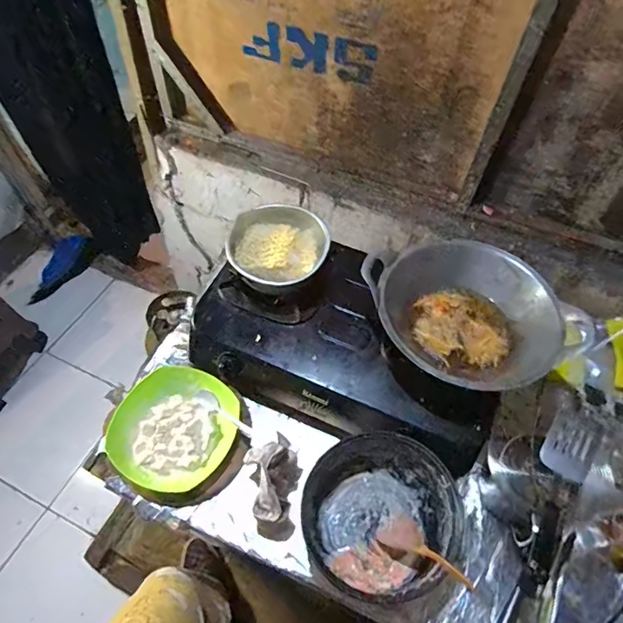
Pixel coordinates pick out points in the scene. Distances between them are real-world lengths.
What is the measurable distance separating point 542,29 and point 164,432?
930mm

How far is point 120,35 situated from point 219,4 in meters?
0.277

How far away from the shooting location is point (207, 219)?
1342mm

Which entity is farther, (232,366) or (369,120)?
(369,120)

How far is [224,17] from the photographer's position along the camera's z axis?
95.6 centimetres

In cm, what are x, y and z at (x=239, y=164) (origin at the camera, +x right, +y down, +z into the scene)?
(-19.0, -39.2, 117.0)

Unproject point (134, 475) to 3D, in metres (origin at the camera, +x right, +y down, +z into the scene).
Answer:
(-0.307, 0.284, 0.761)

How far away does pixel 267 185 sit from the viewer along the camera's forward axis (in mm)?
1160

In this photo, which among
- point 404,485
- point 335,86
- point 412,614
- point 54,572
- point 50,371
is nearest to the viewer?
point 412,614

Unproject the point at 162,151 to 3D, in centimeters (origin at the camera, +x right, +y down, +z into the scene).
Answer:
(-41.4, -44.3, 121.7)

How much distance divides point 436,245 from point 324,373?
327 millimetres

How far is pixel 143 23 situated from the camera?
101.9 centimetres

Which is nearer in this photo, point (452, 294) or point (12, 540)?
point (452, 294)

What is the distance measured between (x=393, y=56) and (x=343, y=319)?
0.515 m

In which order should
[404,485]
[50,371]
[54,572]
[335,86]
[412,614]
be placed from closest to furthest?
1. [412,614]
2. [404,485]
3. [335,86]
4. [54,572]
5. [50,371]

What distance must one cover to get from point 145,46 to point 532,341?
1086mm

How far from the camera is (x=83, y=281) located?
1.926m

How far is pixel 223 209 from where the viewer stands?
1280 mm

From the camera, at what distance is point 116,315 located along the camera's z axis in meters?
1.799

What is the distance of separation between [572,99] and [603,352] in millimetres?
521

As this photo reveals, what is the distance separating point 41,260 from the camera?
1980 millimetres

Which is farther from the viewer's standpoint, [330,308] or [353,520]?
[330,308]

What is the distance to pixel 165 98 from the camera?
3.858 ft
